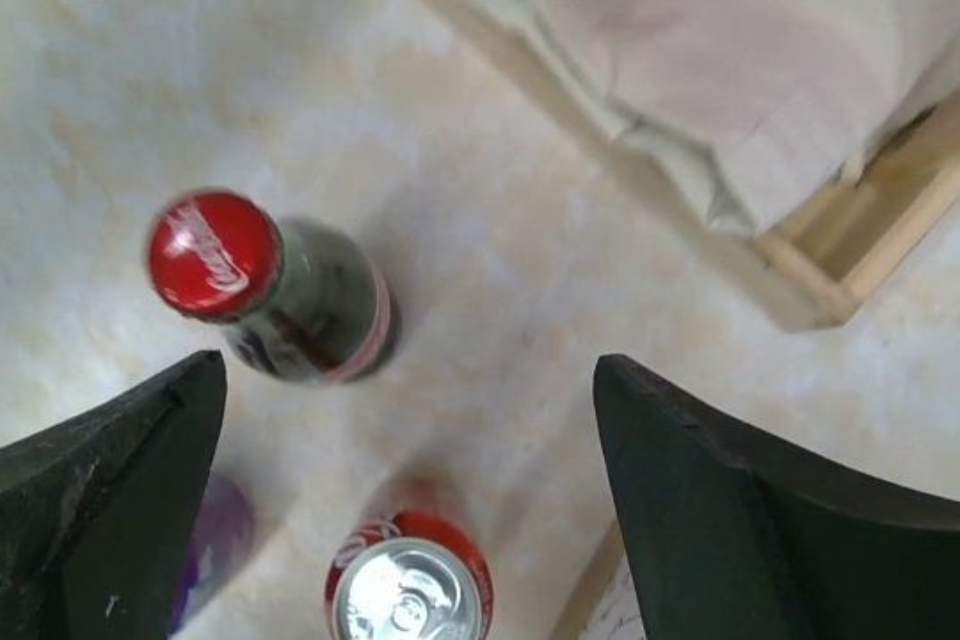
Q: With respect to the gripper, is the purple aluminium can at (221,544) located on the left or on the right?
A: left
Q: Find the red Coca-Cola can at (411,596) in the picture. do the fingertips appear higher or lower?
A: higher
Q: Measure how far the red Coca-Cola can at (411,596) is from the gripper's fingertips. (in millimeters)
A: approximately 144 mm
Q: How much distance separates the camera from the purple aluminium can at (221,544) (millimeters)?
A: approximately 307 mm
